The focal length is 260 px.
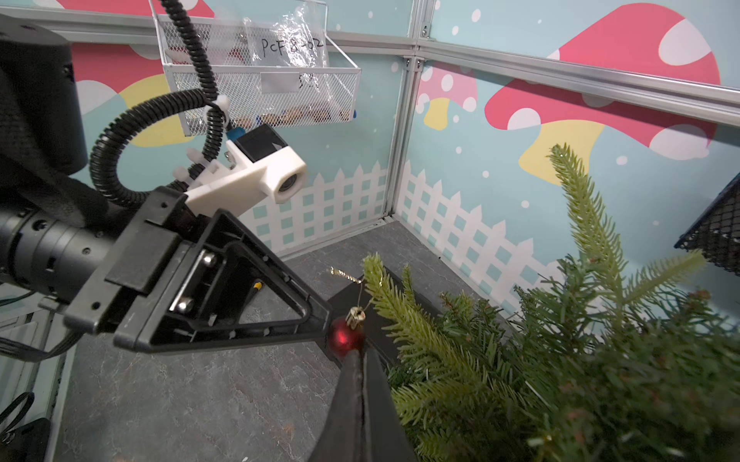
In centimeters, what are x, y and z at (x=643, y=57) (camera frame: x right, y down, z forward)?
(36.0, -20.0, 33.2)

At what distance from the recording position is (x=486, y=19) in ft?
1.56

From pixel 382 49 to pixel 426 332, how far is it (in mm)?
548

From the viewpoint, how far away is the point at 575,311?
0.15 m

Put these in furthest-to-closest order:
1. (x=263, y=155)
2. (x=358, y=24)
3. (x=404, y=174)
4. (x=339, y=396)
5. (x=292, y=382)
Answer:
(x=404, y=174)
(x=358, y=24)
(x=292, y=382)
(x=263, y=155)
(x=339, y=396)

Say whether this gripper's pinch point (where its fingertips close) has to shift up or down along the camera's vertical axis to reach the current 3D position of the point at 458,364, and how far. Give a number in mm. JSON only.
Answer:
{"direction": "down", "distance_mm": 37}

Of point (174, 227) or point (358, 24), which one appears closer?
point (174, 227)

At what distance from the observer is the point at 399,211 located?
821mm

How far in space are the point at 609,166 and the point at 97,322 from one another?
1.843 feet

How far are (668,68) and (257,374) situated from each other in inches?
27.18

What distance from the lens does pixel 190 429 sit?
35.9 centimetres

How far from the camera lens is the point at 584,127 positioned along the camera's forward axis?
1.306 ft

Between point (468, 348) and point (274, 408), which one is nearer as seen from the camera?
point (468, 348)

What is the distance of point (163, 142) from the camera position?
0.44 metres

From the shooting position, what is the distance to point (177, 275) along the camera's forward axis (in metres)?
0.12

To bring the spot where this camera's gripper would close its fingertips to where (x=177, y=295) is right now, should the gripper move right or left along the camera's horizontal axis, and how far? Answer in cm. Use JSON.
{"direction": "left", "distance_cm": 8.7}

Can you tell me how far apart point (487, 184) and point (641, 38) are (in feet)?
0.92

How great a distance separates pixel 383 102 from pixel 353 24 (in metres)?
0.17

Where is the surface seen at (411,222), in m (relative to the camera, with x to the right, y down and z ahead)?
(0.142, -0.005, 0.787)

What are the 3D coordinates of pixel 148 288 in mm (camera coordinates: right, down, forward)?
(-93, 26, 111)

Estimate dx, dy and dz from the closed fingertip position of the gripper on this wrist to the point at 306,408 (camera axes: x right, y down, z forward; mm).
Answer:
(-87, 210, 296)

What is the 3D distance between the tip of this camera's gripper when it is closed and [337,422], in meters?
0.03

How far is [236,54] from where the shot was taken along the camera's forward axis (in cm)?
38.6

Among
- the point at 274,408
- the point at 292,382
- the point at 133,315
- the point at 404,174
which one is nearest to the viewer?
the point at 133,315

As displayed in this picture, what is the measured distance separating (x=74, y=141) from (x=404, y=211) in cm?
72.5

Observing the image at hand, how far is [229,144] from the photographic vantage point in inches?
6.97

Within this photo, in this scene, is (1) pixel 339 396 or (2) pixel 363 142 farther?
(2) pixel 363 142
